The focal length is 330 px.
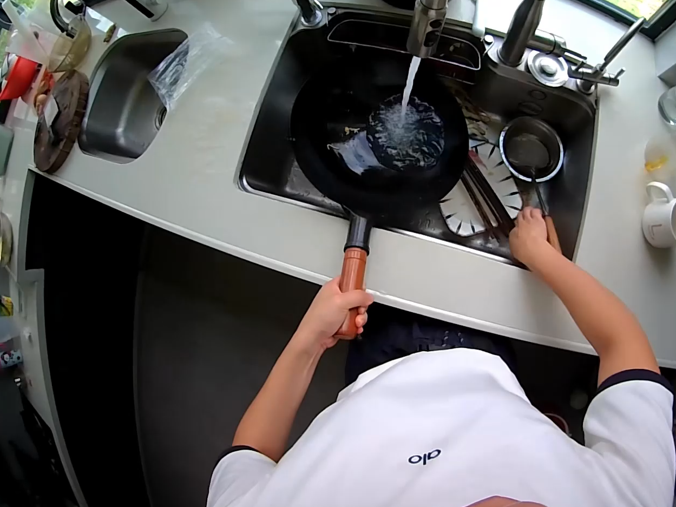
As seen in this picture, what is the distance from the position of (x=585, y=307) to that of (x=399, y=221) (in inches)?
16.61

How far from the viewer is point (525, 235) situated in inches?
18.85

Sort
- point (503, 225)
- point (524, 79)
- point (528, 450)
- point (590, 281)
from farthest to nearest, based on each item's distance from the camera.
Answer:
point (503, 225), point (524, 79), point (590, 281), point (528, 450)

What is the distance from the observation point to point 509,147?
668mm

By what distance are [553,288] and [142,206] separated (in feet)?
2.533

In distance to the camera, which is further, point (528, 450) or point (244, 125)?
point (244, 125)

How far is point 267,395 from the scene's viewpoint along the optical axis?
412 millimetres

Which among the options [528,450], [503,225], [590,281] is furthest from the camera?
[503,225]

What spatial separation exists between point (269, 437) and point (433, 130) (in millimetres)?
592

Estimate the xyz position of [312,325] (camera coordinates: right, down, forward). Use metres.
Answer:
(-0.033, 0.091, 0.416)

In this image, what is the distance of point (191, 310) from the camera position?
72.26 inches

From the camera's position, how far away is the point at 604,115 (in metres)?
0.412

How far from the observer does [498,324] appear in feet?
1.635

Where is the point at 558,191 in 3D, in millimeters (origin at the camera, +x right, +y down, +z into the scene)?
(474, -132, 596)

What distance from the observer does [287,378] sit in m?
0.411

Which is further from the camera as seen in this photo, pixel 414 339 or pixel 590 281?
pixel 414 339

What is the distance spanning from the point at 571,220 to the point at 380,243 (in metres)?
0.386

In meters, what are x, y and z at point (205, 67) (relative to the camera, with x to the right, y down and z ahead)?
(-0.286, -0.375, 0.572)

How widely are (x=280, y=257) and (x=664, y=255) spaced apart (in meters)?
0.727

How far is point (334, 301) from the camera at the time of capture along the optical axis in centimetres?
42.2

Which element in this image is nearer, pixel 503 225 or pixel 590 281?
pixel 590 281

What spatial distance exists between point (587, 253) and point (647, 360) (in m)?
0.276

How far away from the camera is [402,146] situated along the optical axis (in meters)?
0.611
